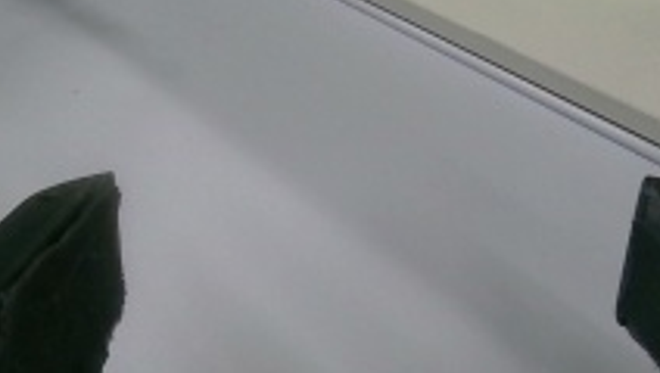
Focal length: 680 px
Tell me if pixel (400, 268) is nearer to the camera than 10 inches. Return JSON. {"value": true}
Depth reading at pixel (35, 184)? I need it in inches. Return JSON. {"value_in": 8.7}
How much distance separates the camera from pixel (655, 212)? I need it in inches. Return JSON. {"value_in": 3.4}
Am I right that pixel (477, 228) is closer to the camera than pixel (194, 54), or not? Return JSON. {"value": true}
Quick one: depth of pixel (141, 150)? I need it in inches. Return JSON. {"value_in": 9.1}
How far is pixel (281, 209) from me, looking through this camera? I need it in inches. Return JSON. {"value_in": 8.2}
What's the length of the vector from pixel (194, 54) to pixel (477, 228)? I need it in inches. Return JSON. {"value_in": 5.3}
